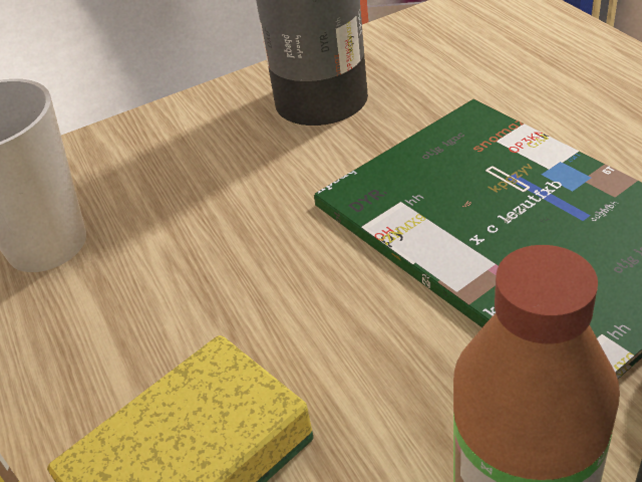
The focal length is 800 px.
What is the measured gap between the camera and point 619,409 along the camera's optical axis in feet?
1.326

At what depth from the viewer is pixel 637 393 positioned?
410mm

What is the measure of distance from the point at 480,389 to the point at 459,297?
0.639 feet

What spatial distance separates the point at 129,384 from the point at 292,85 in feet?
0.861

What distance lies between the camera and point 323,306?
0.478 meters

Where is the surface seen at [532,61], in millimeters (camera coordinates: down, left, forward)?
(-146, -172, 650)

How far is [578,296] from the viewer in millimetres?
238

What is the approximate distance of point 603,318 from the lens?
1.426ft

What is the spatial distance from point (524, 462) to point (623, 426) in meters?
0.156

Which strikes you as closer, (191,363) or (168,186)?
(191,363)

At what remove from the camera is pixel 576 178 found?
1.714 ft

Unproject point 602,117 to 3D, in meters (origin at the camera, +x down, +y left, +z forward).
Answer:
(-0.090, -0.205, 0.584)

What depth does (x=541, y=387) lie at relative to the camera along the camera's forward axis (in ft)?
0.826

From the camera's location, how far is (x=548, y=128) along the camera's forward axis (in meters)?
0.582

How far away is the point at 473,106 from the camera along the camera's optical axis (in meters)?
0.595

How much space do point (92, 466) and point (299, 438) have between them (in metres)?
0.101

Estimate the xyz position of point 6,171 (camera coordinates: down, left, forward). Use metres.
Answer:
(-0.041, 0.185, 0.465)

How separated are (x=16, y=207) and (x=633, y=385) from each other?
36.8 cm

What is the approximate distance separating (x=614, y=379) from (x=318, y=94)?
378 millimetres
